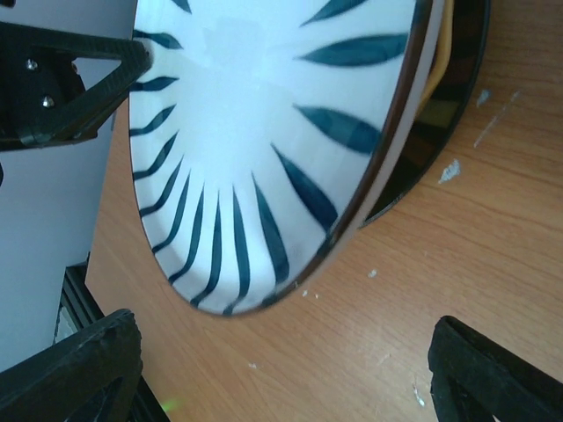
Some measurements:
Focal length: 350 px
camera-to-point at (x=219, y=171) distance	16.1 cm
d_depth(the point at (x=104, y=142), the point at (x=546, y=40))	37.8 cm
the point at (x=442, y=306) depth value	17.7 cm
the point at (x=57, y=36) ↔ the point at (x=219, y=171) distance	13.5 cm
the point at (x=57, y=36) depth (from camera)	19.7 cm
